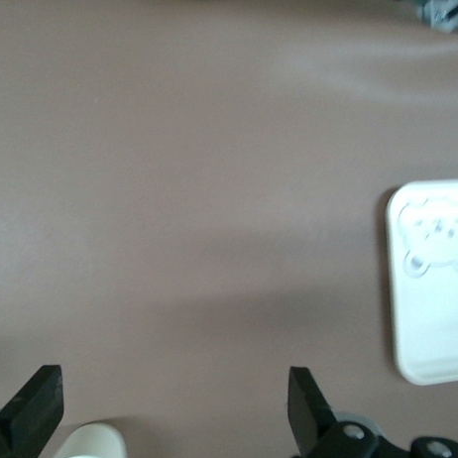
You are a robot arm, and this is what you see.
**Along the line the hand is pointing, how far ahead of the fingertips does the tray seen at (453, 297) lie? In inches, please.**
10.7in ahead.

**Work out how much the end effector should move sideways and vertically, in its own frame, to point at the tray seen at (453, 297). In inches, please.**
Move the gripper 11.9in right and 1.0in down.

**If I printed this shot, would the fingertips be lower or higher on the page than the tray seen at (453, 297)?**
The fingertips are lower in the shot.

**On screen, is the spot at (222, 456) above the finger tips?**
No.

